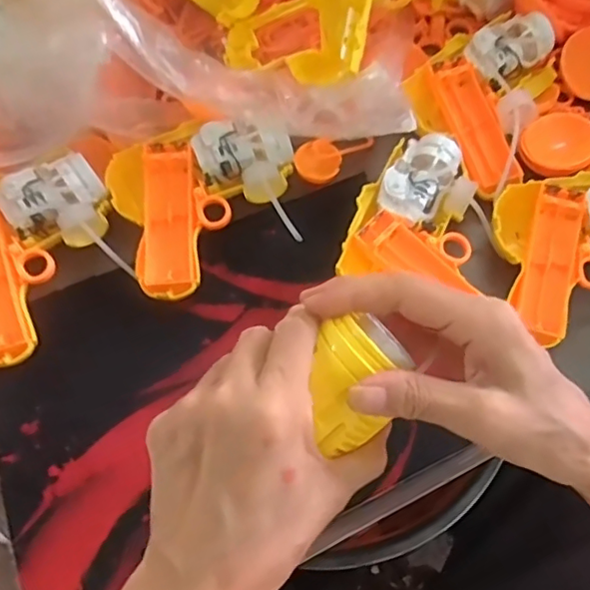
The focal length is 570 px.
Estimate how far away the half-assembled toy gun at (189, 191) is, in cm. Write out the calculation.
Edge pixels: (106, 184), (287, 184)
Actual size ≈ 13.2 cm
Apparent size = 287 - 106 = 181 px
Depth = focal length · actual size / apparent size = 570 · 13.2 / 181 = 41.6 cm
